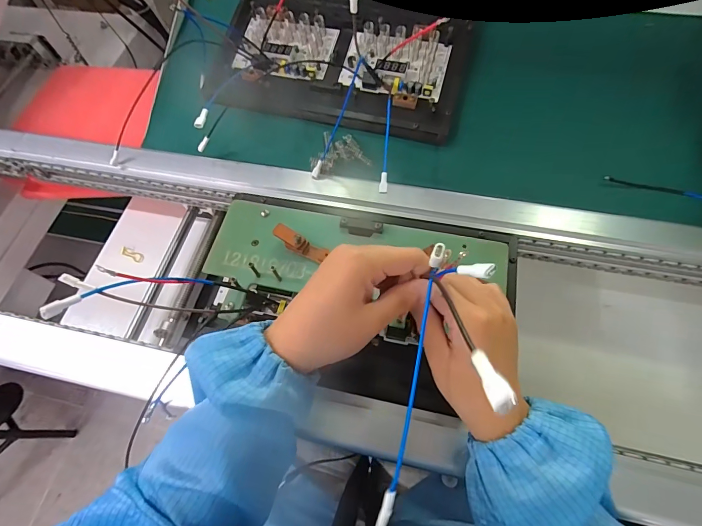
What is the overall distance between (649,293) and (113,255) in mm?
755

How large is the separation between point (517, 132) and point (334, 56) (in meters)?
0.27

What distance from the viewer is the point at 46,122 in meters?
0.65

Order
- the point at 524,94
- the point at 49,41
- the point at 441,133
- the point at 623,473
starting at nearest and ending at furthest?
1. the point at 441,133
2. the point at 524,94
3. the point at 49,41
4. the point at 623,473

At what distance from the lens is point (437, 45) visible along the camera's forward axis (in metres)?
0.47

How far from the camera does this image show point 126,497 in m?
0.26

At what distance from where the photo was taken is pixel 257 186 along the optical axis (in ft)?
1.53

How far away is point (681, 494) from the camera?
90.2 cm

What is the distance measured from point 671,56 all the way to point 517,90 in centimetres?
19.2

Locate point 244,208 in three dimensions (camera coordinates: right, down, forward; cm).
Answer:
(-11.8, -6.0, 40.0)

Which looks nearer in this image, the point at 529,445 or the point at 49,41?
the point at 529,445

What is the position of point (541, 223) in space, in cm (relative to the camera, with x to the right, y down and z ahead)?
(23.6, -4.9, 44.9)

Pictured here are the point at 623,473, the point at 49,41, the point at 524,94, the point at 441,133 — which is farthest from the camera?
the point at 623,473

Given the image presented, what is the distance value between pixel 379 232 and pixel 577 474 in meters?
0.25

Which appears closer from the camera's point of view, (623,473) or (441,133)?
(441,133)

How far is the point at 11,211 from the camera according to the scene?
616 millimetres

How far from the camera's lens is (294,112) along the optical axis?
48.1 cm

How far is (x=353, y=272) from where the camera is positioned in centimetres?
23.2

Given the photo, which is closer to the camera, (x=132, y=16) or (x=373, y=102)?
(x=373, y=102)

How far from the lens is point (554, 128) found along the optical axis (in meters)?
0.49

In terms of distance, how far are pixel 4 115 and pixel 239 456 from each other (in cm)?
89.0

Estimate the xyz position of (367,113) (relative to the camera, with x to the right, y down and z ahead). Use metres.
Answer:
(0.023, -0.199, 0.483)

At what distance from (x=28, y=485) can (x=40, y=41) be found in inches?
46.00
